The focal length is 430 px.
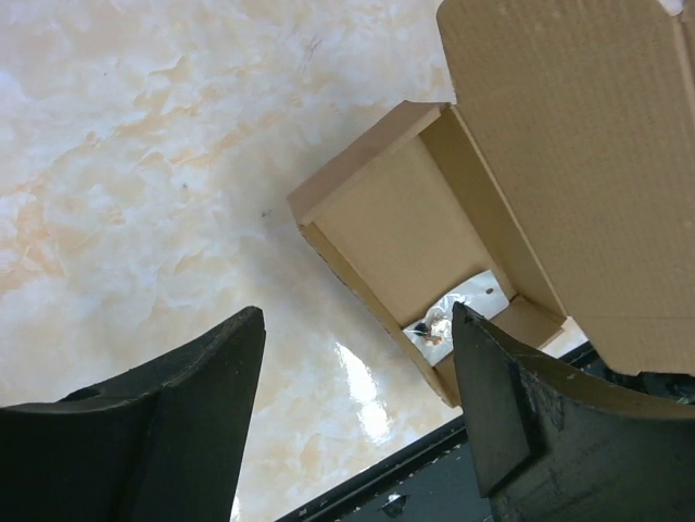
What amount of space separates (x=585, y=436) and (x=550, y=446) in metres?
0.013

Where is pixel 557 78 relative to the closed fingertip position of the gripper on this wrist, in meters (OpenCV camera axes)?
(0.086, -0.096, 0.028)

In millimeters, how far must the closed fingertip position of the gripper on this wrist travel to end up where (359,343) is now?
171

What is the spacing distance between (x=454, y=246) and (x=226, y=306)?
0.541 feet

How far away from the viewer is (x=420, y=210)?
0.293 meters

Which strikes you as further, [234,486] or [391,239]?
[391,239]

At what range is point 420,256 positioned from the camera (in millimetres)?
305

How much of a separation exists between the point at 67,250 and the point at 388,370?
0.226 m

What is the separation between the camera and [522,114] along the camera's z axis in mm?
198

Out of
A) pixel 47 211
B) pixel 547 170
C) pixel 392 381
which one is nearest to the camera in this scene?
pixel 547 170

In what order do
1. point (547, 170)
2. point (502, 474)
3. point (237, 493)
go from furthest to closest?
point (237, 493) > point (547, 170) > point (502, 474)

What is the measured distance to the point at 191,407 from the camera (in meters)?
0.086

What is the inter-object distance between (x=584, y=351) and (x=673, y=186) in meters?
0.272

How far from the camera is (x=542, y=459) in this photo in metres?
0.075

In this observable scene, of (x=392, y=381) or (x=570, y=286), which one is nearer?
(x=570, y=286)

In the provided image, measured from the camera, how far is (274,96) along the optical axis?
30.8 centimetres

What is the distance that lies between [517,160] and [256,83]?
7.55 inches

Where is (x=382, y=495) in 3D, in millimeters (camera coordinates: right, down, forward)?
(22, 170, 308)

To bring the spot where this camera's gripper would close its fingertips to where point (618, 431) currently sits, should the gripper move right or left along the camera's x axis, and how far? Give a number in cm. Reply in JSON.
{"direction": "right", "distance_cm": 3.2}

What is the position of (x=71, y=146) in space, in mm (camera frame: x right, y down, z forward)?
(-170, -69, 252)

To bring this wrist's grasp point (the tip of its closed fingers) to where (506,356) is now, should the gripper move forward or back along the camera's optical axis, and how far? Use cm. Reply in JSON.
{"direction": "back", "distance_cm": 5.4}

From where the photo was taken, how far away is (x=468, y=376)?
125 mm

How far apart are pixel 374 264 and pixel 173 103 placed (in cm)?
17.2

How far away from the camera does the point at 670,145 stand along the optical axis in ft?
0.566

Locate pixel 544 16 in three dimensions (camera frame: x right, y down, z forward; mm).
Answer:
(75, -95, 163)

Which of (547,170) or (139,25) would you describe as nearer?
(547,170)

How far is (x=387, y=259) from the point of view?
300 millimetres
